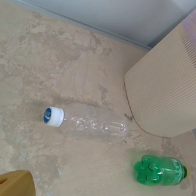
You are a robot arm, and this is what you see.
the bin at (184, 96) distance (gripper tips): 40.1 cm.
